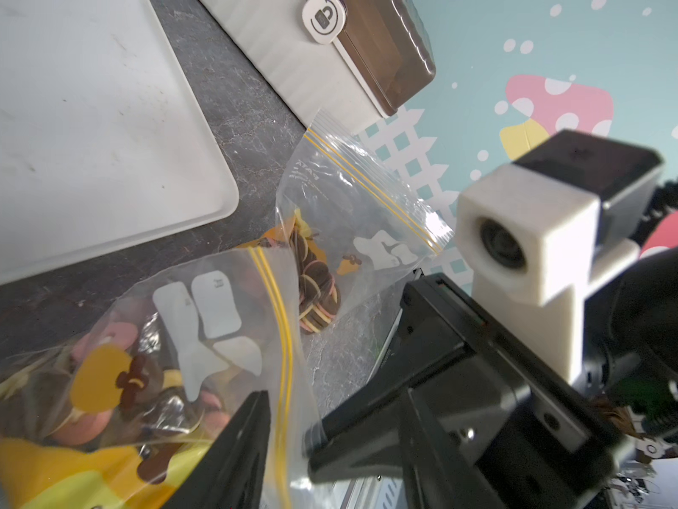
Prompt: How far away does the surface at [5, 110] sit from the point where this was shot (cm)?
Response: The distance between the lens and the surface at [5, 110] is 18.5cm.

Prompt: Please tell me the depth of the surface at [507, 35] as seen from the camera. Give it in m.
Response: The z-distance from the camera to the surface at [507, 35] is 0.496m.

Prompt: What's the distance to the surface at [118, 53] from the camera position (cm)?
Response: The depth of the surface at [118, 53] is 26.1cm.

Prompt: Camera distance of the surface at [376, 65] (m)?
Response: The range from the camera to the surface at [376, 65] is 0.398m.

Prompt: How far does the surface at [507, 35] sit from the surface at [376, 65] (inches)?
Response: Going straight from the surface at [376, 65] to the surface at [507, 35] covers 11.1in.

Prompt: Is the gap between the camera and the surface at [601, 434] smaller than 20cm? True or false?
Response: True.

